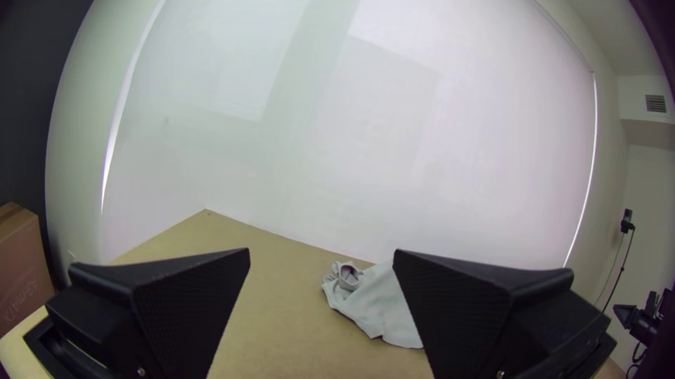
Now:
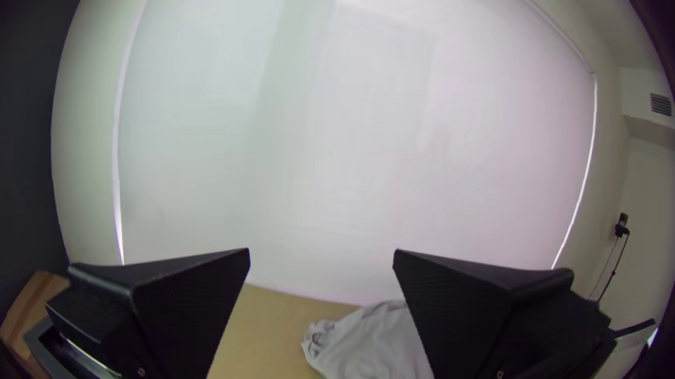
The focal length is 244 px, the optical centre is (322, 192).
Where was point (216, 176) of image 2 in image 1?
[239, 88]
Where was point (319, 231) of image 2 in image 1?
[346, 161]
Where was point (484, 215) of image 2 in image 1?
[509, 173]
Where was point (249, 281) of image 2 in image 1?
[250, 223]
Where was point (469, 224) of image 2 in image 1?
[496, 180]
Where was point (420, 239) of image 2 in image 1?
[451, 188]
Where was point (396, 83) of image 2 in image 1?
[425, 32]
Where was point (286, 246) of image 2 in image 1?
[305, 176]
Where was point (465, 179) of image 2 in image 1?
[490, 130]
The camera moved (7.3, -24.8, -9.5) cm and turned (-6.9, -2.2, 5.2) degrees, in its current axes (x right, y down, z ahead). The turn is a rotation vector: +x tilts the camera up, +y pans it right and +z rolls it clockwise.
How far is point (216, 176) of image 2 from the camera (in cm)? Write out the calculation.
In image 1: (239, 88)
Lens distortion: too large to triangulate
Depth by eye ≈ 58.6 cm
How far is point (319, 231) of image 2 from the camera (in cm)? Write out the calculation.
In image 1: (346, 161)
Lens distortion: small
With the camera's turn undone = (346, 161) rotated by (6.9, 2.2, -5.2) degrees = (352, 128)
Disparity in y = 128 - 231 = -103 px
Pixels from centre = 128 - 192 = -64 px
Depth = (focal length · move down - pixels from centre · move ahead) / disparity = (244 · (-24.8) - (-64) · (-9.5)) / (-103) = (-6051.2 - 608) / (-103) = -6659.2 / (-103) = 64.7 cm
